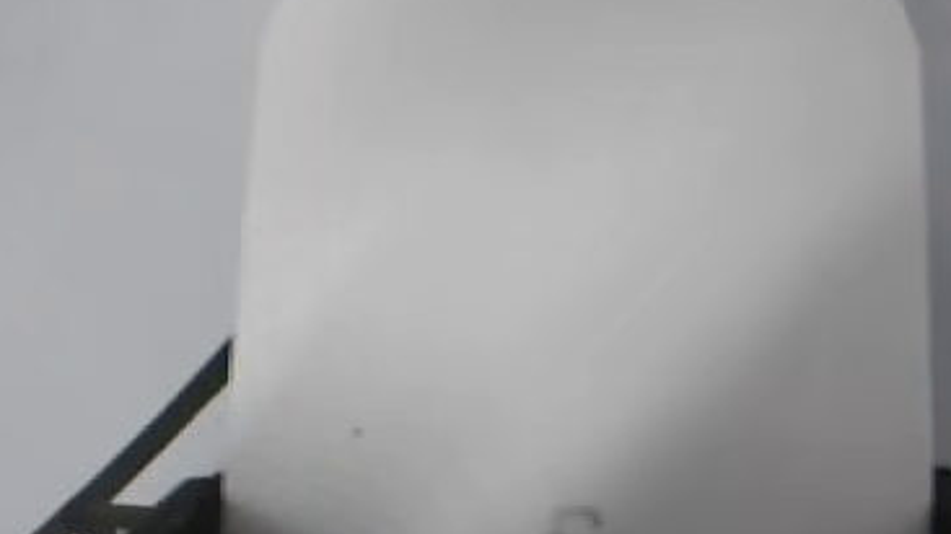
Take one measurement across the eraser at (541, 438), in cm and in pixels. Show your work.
Physical size: about 6.1 cm
Edges: (231, 438), (931, 438)
Size in pixels = 931 - 231 = 700 px
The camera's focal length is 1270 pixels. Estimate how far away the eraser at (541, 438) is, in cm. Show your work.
Depth = focal length * physical size / size in pixels = 1270 * 6.1 / 700 = 11.1 cm
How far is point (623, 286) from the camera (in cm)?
11.2
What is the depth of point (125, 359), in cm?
17.1
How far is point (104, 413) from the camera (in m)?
0.170
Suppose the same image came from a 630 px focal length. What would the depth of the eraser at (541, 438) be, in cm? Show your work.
Depth = focal length * physical size / size in pixels = 630 * 6.1 / 700 = 5.5 cm
